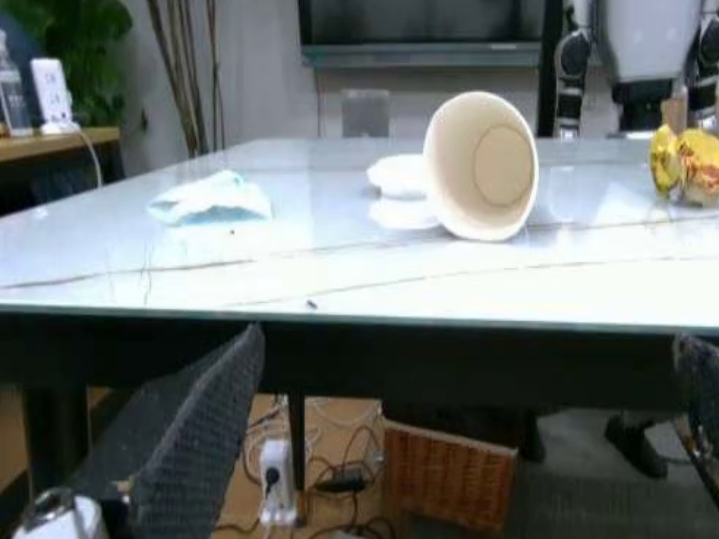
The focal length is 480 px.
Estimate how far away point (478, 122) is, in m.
0.368
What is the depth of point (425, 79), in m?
2.444
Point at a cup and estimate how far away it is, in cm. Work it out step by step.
Pixel: (482, 160)
Edge pixels: (426, 166), (538, 166)
Apparent size = 538 - 426 = 112 px
Real size: about 8.6 cm
Depth = focal length * real size / apparent size = 480 * 8.6 / 112 = 36.9 cm
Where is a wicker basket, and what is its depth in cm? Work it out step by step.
Pixel: (445, 478)
Edge pixels: (386, 464), (508, 492)
Apparent size = sqrt((508 - 386)^2 + (492 - 464)^2) = 125 px
Real size: about 28.4 cm
Depth = focal length * real size / apparent size = 480 * 28.4 / 125 = 109.1 cm
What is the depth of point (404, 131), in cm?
252.5
